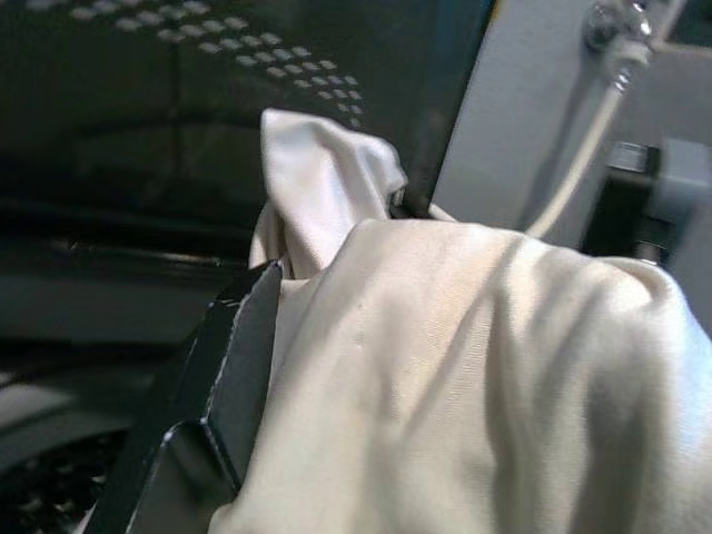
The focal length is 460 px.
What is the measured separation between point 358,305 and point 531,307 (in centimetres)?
3.1

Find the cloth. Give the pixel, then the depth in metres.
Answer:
(466, 367), 0.077 metres

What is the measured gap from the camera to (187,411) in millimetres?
64

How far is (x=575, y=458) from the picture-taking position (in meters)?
0.063

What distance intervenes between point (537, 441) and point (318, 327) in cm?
4.3

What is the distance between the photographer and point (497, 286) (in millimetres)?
85

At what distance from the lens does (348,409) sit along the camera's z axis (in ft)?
0.256

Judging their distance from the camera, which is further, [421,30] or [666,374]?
[421,30]

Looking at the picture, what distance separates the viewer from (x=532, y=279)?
8.5cm

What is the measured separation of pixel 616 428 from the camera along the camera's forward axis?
62mm

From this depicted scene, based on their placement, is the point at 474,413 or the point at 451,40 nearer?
the point at 474,413

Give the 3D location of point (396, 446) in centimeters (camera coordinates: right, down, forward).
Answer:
(0.6, 2.9, 7.3)

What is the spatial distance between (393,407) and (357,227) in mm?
45

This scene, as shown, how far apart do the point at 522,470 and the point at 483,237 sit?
46mm

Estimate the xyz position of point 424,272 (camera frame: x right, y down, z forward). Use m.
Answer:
(0.012, 0.001, 0.089)

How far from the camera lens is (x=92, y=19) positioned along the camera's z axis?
0.818 feet

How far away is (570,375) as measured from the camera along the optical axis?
6.8 centimetres

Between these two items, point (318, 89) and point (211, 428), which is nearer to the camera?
point (211, 428)
